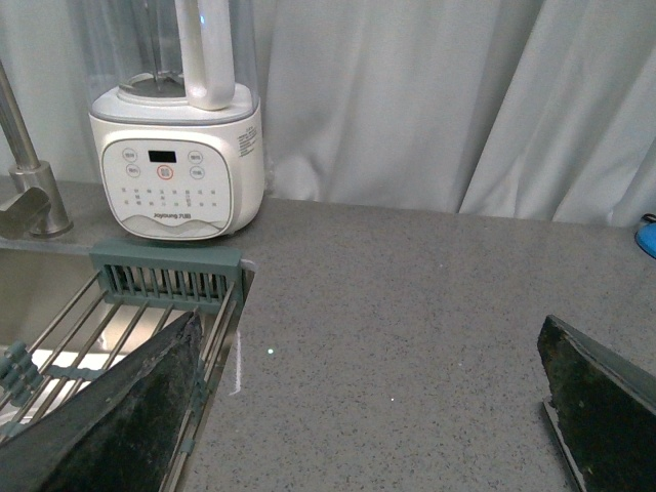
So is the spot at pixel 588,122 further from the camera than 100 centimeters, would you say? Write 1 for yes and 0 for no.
0
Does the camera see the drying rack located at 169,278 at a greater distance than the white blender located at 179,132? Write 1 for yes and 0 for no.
1
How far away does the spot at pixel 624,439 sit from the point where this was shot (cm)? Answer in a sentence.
The spot at pixel 624,439 lies at roughly 7.3 centimeters from the camera.
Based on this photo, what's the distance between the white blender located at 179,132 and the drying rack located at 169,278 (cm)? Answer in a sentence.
A string stretched from the white blender located at 179,132 to the drying rack located at 169,278 would measure 19.2 centimeters.
